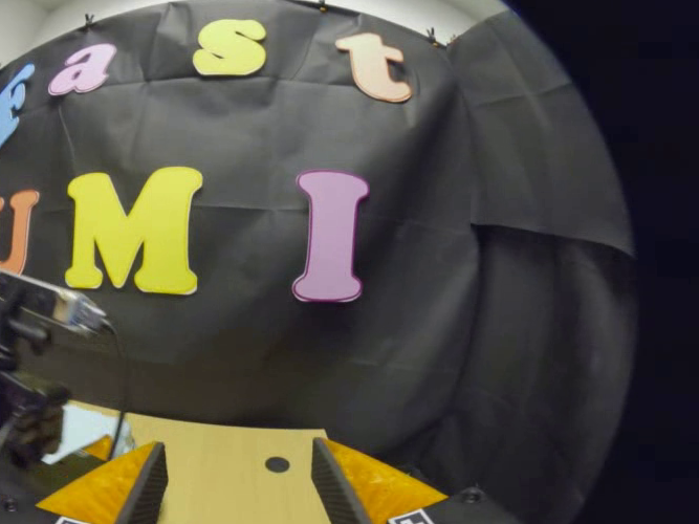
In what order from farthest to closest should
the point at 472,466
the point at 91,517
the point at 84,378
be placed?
the point at 472,466 → the point at 84,378 → the point at 91,517

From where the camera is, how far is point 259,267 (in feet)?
2.40

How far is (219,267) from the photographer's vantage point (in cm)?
72.1

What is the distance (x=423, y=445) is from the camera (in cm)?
91.6

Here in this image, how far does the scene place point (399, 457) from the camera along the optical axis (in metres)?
0.89

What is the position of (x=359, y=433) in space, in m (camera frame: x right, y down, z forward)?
(0.059, 0.513, 0.836)

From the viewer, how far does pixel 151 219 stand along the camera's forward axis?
688 millimetres

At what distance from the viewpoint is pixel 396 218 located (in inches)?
32.87

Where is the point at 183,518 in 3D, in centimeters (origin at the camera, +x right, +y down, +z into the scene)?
(-24.8, 49.9, 38.1)

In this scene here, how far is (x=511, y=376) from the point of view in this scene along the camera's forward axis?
0.82 m

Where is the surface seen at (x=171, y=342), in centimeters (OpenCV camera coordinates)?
(-40.4, 20.3, 69.0)

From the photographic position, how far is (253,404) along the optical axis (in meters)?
0.75

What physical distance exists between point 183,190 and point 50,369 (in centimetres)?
63.6

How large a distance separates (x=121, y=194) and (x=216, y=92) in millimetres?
378

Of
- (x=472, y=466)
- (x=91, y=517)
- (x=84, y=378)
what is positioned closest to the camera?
(x=91, y=517)

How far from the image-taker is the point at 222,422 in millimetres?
732

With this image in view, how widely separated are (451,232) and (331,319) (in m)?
0.42

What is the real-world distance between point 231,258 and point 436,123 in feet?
2.32

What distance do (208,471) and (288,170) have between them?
0.77 metres

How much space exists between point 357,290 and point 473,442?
62.8cm

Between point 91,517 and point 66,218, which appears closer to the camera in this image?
point 91,517

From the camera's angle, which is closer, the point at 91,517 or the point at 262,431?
the point at 91,517
